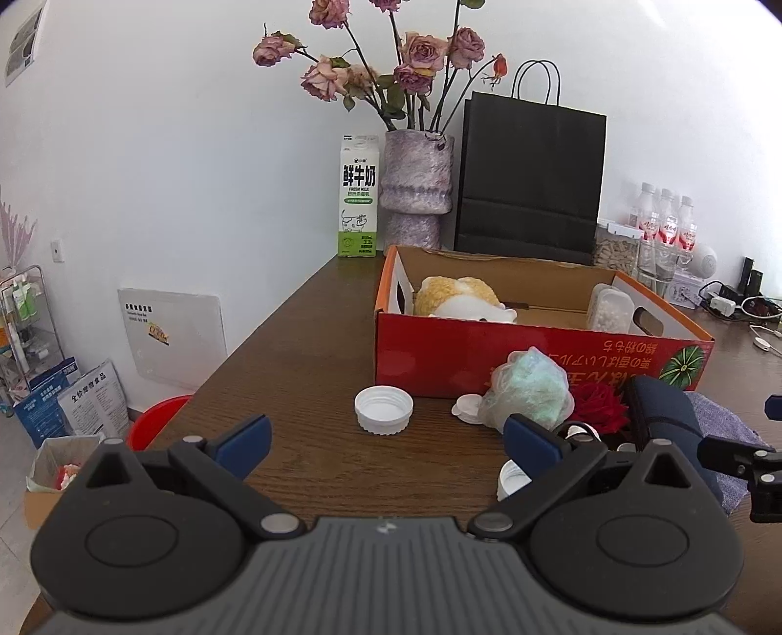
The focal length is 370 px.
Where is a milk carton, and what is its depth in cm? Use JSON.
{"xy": [359, 196], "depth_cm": 63.6}
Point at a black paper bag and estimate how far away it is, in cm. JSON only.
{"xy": [531, 181], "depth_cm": 56.9}
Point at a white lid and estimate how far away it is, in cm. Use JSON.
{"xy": [384, 408], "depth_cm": 25.0}
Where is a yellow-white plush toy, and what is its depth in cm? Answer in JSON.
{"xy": [460, 301], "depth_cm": 34.1}
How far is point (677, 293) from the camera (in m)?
0.562
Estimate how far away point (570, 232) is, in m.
0.585
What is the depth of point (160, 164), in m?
0.750
